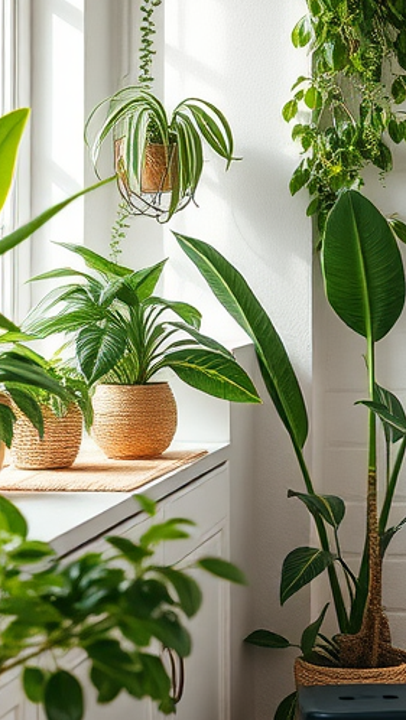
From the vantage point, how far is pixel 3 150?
1.84 meters

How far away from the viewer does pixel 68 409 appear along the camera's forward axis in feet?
9.30

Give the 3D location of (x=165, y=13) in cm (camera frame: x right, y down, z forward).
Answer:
(-10, -88, 351)

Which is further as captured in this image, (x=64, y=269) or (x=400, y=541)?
(x=400, y=541)

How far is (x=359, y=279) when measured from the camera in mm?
3023

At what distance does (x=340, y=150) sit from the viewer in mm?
3358

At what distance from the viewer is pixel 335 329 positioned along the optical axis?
3.63 meters

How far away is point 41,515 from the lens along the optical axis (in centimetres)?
237

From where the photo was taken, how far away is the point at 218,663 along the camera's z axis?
320 centimetres

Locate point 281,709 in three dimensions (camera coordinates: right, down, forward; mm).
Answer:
(182, 811, 3275)

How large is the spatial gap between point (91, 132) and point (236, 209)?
0.41 metres

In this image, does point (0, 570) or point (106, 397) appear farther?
point (106, 397)

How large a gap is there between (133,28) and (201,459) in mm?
1257

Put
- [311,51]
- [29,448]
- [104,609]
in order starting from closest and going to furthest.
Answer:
1. [104,609]
2. [29,448]
3. [311,51]

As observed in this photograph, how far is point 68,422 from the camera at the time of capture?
9.34ft

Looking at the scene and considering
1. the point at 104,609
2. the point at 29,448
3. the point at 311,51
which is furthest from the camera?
the point at 311,51

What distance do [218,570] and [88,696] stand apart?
4.15ft

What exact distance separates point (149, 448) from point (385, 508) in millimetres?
617

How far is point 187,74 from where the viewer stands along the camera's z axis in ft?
11.4

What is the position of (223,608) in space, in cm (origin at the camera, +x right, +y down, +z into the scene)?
(5, 57, 321)

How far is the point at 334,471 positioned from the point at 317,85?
1.00 m

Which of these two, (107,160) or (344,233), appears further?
(107,160)

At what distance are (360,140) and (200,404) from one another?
0.76 m
